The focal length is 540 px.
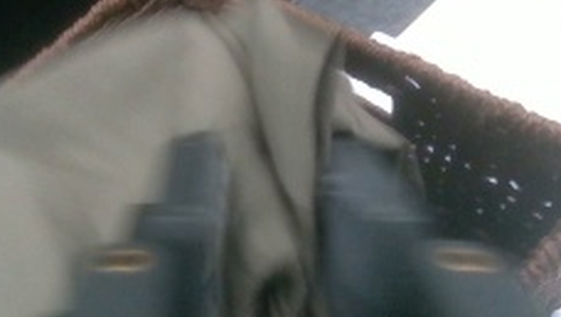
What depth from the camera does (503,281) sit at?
0.07m

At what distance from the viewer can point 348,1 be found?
4.457 feet

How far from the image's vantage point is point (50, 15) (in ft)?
3.24

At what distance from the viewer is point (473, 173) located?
0.23 meters

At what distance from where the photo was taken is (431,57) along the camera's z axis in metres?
0.40

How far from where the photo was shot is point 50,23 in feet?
3.27

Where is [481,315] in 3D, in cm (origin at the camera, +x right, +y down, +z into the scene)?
(2.1, 1.7, 6.1)

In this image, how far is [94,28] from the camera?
304 mm

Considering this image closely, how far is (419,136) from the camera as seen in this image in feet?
0.80

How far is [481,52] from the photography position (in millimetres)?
390

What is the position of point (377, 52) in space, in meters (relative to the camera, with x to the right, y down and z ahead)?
(0.040, -0.045, 0.230)

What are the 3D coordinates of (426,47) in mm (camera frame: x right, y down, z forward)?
(106, -82, 406)
